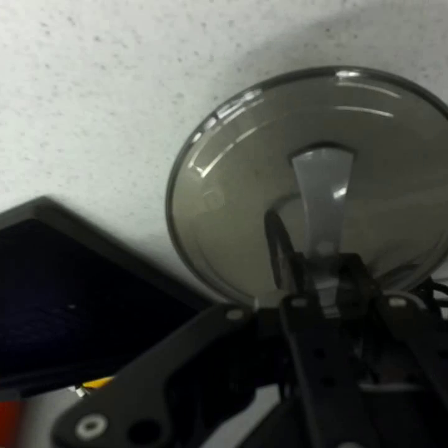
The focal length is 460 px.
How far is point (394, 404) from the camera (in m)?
0.09
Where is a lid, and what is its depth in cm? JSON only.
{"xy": [340, 131], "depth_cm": 16.1}
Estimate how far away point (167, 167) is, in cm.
24.5
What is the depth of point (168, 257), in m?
0.33
